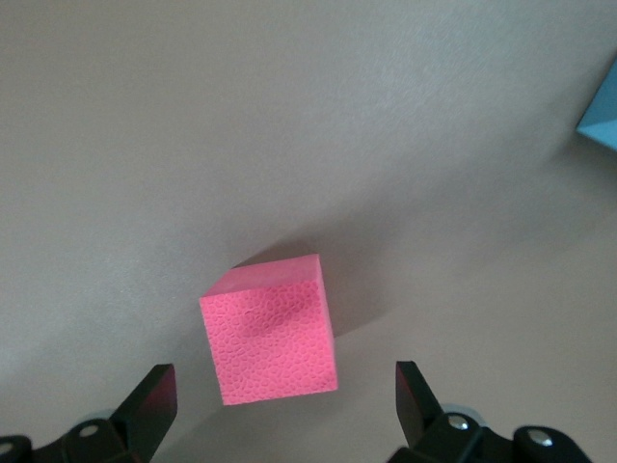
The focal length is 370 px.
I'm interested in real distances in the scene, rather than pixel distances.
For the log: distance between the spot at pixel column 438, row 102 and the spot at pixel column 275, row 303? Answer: 15.3 centimetres
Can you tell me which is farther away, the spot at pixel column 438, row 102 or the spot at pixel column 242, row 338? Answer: the spot at pixel column 438, row 102
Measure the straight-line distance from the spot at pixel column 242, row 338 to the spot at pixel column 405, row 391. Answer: 9.2 centimetres
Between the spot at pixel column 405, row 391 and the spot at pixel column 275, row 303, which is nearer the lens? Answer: the spot at pixel column 405, row 391
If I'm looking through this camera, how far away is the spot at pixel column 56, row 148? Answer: 23.7 centimetres
